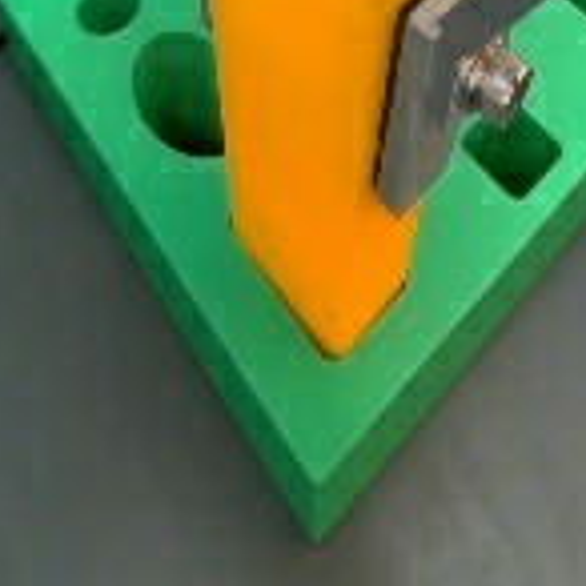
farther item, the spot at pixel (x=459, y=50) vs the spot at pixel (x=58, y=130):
spot at pixel (x=58, y=130)
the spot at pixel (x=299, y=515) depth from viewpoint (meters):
0.213
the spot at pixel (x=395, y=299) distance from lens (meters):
0.196
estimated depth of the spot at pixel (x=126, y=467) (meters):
0.229
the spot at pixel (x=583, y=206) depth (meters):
0.243
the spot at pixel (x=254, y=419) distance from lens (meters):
0.202
